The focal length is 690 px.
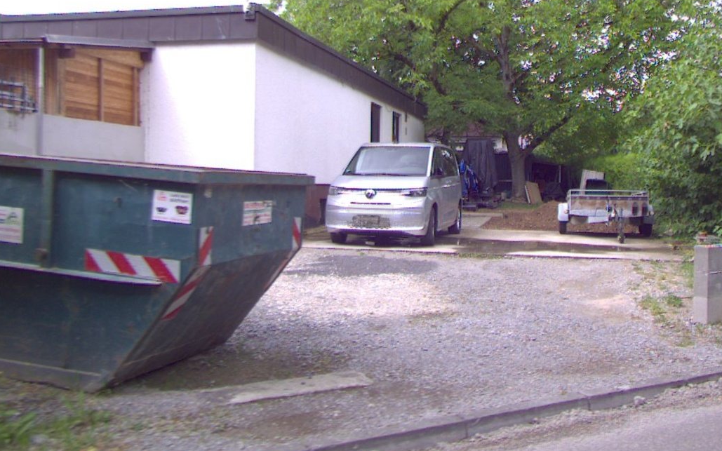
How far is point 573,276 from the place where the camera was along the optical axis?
30.1 ft

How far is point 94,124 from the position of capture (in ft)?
37.7

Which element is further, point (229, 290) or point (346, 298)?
point (346, 298)

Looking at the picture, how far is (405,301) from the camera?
26.2 ft

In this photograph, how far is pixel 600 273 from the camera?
9.14 meters

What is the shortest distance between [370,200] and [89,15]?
604cm

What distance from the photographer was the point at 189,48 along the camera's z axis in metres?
12.2

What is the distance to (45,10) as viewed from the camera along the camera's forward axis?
1287 cm

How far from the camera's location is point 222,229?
4824mm

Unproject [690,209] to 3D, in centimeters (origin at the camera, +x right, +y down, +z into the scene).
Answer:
(660, -30, 1335)

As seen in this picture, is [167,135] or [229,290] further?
[167,135]

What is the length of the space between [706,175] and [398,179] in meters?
5.86

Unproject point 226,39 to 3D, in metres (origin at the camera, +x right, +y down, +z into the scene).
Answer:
(-2.29, -3.08, 11.99)

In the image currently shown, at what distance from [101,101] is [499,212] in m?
12.0

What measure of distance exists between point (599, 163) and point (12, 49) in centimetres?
1863

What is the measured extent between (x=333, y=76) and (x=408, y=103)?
7317mm

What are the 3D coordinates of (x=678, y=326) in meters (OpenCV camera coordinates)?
(3.11, 0.95, 6.59)

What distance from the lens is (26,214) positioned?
481 centimetres

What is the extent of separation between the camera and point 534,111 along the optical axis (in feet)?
75.1

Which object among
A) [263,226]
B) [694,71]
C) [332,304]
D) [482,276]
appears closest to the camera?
[263,226]

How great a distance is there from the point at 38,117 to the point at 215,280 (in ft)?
22.0

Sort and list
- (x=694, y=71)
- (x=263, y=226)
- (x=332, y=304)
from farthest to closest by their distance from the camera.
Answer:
(x=694, y=71) → (x=332, y=304) → (x=263, y=226)

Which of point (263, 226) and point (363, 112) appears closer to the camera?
point (263, 226)
